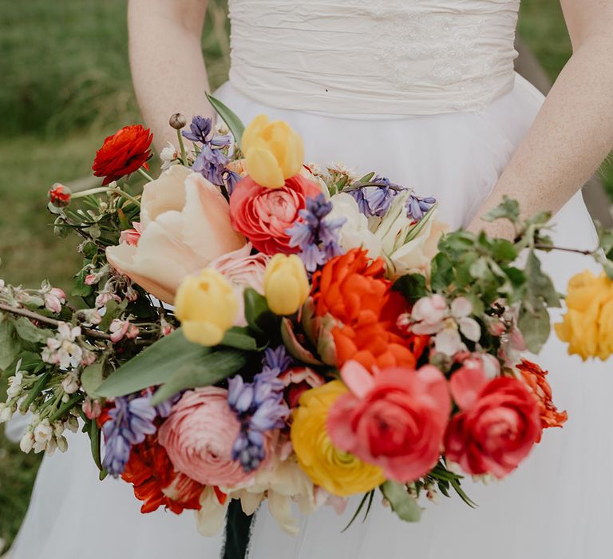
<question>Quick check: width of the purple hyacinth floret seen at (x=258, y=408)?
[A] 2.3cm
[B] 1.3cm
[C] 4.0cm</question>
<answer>[C]</answer>
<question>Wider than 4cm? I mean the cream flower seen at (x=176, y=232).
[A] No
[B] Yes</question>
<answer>[B]</answer>
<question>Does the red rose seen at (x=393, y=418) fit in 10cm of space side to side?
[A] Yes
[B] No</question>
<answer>[A]</answer>
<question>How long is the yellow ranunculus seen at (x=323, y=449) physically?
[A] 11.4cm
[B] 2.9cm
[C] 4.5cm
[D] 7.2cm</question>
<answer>[D]</answer>
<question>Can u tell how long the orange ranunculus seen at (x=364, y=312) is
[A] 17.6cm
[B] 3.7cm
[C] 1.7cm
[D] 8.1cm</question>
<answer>[D]</answer>
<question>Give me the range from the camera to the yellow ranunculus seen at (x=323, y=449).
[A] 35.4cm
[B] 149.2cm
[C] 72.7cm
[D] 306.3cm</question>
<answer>[C]</answer>
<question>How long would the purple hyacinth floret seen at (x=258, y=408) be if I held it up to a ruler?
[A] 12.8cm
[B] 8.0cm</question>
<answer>[B]</answer>
